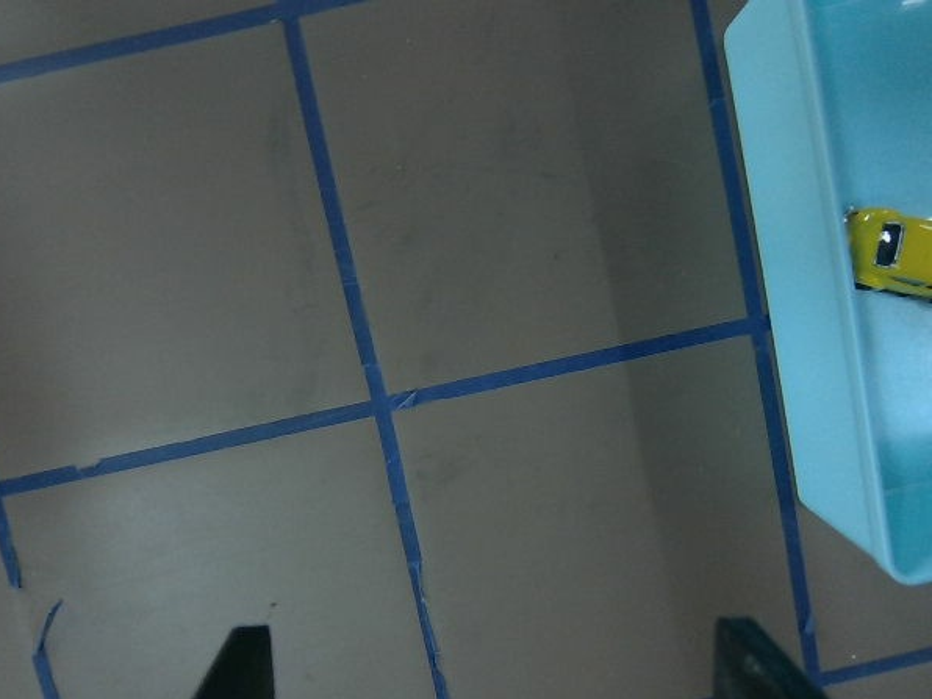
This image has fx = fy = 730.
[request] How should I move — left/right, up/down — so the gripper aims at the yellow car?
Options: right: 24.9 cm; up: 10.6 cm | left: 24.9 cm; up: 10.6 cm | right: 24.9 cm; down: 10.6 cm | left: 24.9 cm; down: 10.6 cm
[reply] right: 24.9 cm; up: 10.6 cm
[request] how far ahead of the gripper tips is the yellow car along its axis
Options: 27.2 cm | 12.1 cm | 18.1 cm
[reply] 27.2 cm
